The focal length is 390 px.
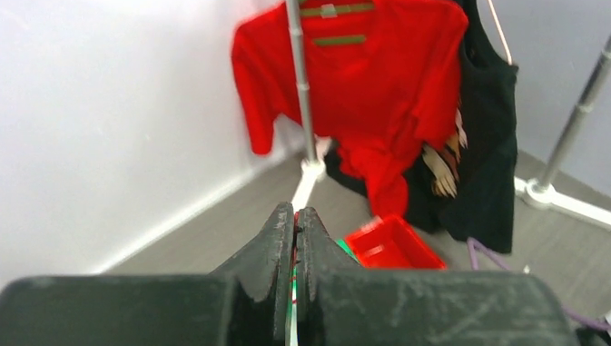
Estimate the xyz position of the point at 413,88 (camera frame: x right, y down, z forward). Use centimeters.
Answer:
(20.3, -15.9, 73.6)

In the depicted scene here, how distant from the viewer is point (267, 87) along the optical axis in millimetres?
814

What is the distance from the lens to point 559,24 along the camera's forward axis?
0.748 m

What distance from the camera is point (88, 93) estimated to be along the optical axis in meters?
0.623

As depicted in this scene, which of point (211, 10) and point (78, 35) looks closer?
point (78, 35)

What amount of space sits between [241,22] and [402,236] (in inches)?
19.78

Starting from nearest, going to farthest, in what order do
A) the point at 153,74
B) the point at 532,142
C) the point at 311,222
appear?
the point at 311,222, the point at 153,74, the point at 532,142

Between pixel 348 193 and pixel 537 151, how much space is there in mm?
460

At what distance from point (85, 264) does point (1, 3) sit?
1.615 feet

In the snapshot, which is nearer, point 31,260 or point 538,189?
point 31,260

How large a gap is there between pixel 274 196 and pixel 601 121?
69.6cm

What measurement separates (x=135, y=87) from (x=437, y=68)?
526mm

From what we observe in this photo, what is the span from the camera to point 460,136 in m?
0.700

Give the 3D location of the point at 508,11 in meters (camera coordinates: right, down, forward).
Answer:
(0.423, -0.336, 0.807)

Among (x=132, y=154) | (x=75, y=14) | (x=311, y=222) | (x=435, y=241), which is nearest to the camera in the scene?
(x=311, y=222)

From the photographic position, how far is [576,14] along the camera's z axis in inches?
28.15

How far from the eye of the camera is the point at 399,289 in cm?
3.4

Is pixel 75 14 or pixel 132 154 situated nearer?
pixel 75 14

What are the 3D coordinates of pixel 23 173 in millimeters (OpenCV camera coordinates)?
(-456, 2, 621)

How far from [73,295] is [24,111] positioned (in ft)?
2.242

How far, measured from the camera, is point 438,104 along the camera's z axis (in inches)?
28.24

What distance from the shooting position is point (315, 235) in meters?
0.107

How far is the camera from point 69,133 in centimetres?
63.6
